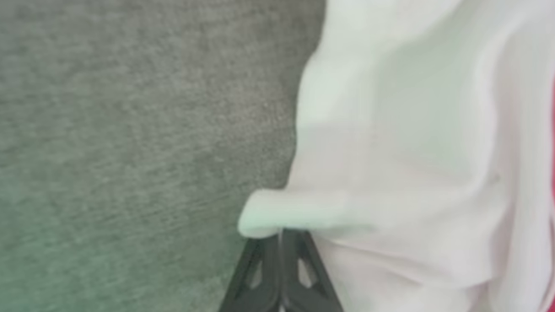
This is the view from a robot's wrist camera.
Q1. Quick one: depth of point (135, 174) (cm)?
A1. 8.2 centimetres.

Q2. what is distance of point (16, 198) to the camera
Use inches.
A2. 3.0 inches.

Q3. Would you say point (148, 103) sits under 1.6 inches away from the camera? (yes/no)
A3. No.

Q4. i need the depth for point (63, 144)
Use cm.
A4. 7.6 centimetres.

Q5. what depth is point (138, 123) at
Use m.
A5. 0.079 metres.

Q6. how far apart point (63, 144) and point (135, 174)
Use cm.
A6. 1.4 centimetres.

